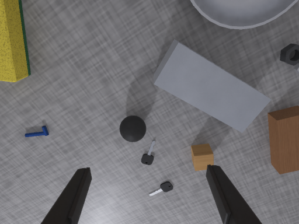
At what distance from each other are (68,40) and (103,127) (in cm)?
14.7

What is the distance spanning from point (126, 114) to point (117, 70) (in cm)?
7.5

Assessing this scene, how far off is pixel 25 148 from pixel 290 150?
1.504ft

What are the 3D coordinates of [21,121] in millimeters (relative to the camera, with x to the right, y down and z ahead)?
(-219, 16, 346)

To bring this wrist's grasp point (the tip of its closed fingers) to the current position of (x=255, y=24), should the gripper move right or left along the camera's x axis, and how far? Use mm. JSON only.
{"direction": "right", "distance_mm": 125}

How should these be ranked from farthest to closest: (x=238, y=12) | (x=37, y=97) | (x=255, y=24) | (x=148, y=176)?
(x=148, y=176) → (x=37, y=97) → (x=238, y=12) → (x=255, y=24)

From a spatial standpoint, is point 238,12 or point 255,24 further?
point 238,12

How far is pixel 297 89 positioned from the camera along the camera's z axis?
1.041 feet

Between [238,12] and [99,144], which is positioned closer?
[238,12]

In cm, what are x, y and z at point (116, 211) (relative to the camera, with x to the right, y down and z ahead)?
(-7.2, 21.4, 43.5)

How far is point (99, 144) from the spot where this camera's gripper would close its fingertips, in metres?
0.266

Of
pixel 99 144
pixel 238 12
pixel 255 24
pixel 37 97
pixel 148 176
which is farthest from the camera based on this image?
pixel 148 176

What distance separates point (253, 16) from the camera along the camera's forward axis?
25.2cm

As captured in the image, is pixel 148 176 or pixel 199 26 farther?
pixel 148 176

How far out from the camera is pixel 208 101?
0.903 ft

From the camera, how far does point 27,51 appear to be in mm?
296

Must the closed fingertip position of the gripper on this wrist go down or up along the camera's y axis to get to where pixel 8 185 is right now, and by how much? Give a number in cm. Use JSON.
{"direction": "down", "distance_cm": 11.5}

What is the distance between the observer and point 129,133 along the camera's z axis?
0.305 metres

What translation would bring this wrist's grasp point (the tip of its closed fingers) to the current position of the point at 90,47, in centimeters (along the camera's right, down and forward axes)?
(-8.5, -12.8, 17.9)

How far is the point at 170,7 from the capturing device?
0.272 metres

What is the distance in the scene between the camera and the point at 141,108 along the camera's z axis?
0.333 meters

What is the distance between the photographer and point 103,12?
27.5cm

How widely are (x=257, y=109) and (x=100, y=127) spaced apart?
0.246 metres

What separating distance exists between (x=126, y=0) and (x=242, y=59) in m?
0.183

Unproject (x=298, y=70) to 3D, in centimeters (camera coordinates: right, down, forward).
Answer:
(21.7, -6.0, 29.7)

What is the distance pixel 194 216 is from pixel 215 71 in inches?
13.09

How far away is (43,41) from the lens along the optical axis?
0.956 feet
